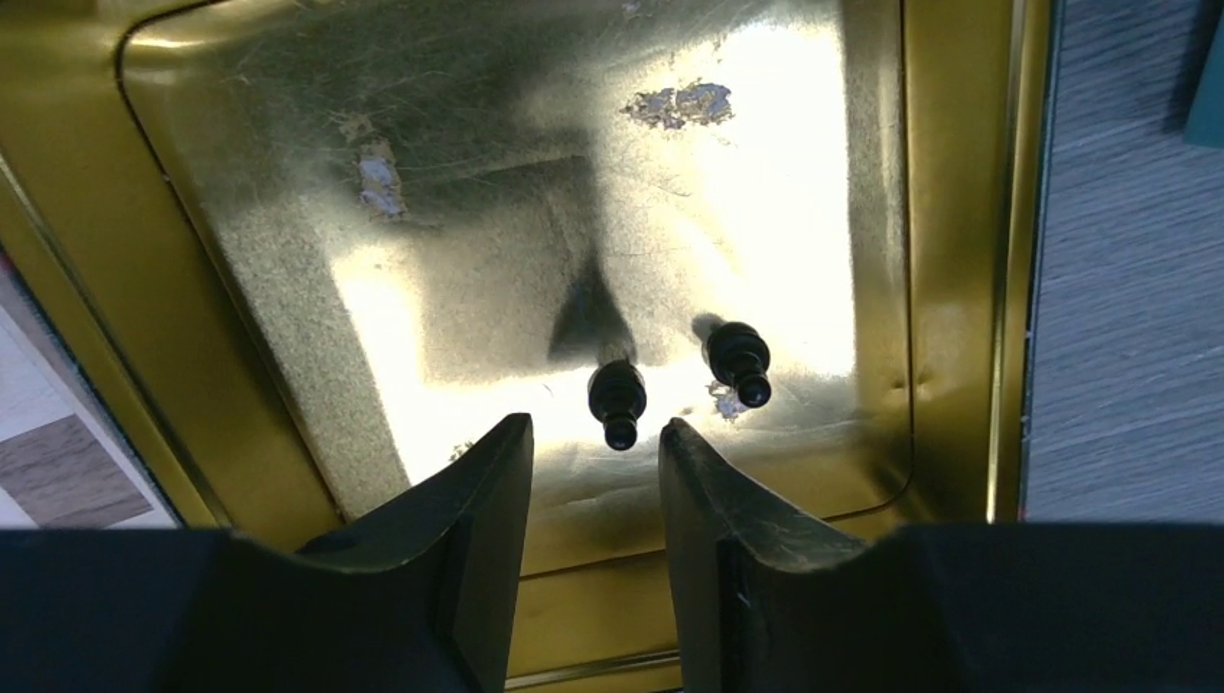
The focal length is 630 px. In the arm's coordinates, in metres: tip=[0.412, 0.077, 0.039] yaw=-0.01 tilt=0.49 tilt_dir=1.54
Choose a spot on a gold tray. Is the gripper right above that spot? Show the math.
Gold tray: at (953, 218)
Where the gripper would land: (592, 403)
Error right in the picture ≈ 0.079 m
Error up in the picture ≈ 0.050 m
Picture right, in the arm's axes = (cos(yaw), sin(yaw)) = (cos(-0.01), sin(-0.01)) = (1.000, -0.010)
Picture up, in the arm's axes = (-sin(yaw), cos(yaw)) = (0.010, 1.000)
Move = error right × picture right + error up × picture up = 0.079 × (1.000, -0.010) + 0.050 × (0.010, 1.000) = (0.080, 0.049) m
Target = tip + move = (0.412, 0.077) + (0.080, 0.049) = (0.492, 0.126) m
Length of the move = √(0.080² + 0.049²) = 0.094 m
Lined up (within 0.02 m)? 0.094 ≥ 0.02, so no
